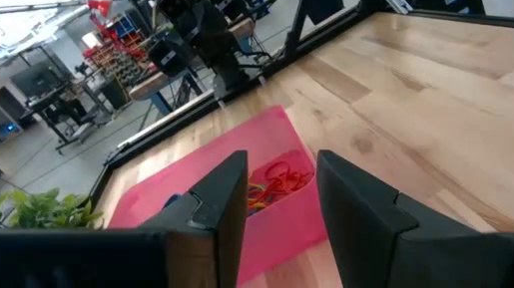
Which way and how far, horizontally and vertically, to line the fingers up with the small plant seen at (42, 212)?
Left: 25.7 cm, down: 17.7 cm
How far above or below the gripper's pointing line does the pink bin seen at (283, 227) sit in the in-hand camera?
Down: 13.3 cm
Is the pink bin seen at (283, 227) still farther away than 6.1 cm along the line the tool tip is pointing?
Yes
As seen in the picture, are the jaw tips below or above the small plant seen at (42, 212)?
Above
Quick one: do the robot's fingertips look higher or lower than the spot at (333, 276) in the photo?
Higher
